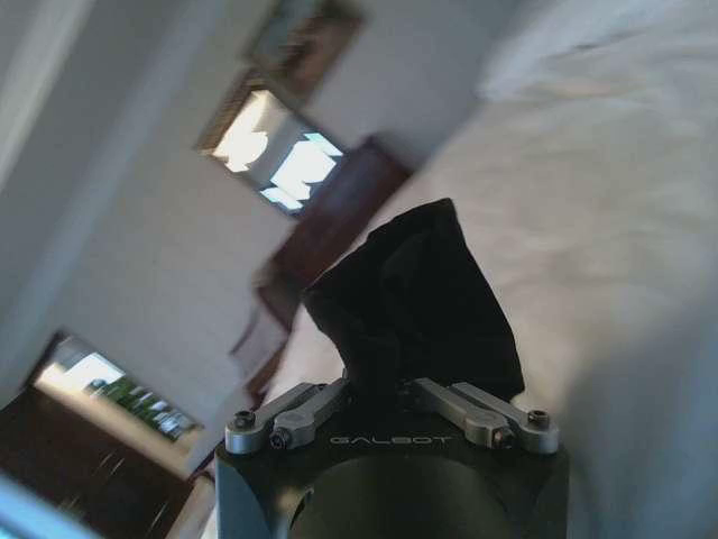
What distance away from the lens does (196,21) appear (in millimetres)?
3231

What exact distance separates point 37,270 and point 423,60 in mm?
3667

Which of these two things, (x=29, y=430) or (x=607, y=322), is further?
(x=29, y=430)

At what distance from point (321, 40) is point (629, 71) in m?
3.126

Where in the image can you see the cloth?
[415,298]

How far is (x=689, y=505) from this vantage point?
0.183 meters

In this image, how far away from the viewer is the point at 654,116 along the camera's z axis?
1.390 ft

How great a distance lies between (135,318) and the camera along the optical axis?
13.401 ft

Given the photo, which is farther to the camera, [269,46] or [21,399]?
[21,399]

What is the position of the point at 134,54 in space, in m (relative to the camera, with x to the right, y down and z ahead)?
(-1.520, -1.508, 3.003)

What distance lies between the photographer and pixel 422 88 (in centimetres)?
326.4

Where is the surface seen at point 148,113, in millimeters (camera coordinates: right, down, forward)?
(-1638, -1267, 3475)

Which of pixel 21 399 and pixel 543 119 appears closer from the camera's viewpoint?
pixel 543 119

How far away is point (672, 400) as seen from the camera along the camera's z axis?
21.8cm

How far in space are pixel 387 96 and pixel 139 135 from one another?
2015mm

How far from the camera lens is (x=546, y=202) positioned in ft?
1.620

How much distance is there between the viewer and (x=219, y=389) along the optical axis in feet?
13.951

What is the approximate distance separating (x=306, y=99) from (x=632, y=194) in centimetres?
329.0
